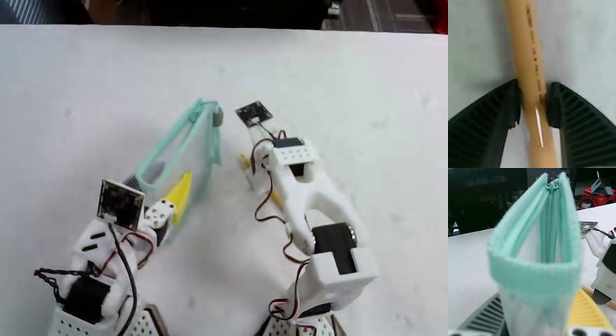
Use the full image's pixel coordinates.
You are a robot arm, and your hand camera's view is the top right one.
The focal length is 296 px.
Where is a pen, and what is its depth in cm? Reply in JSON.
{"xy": [522, 28], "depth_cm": 12.2}
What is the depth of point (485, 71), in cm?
12.9
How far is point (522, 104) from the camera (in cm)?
12.7
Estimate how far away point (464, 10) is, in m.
0.121
